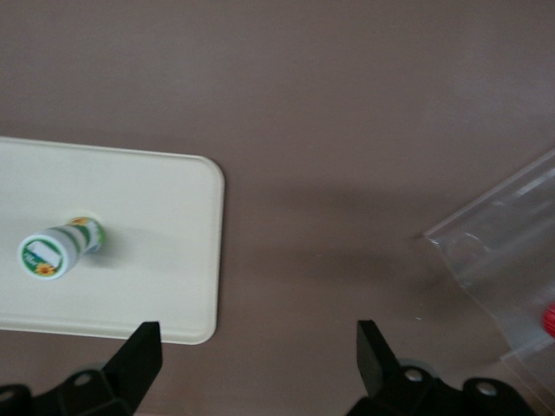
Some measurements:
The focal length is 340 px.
How far must the arm move sideways so the gripper is aligned with the tray at [165, 259], in mm? -> 150 to the left
Tool tip moves 500 mm along its heading. Still short of the tray at [165, 259] afterwards? True or false? -> False
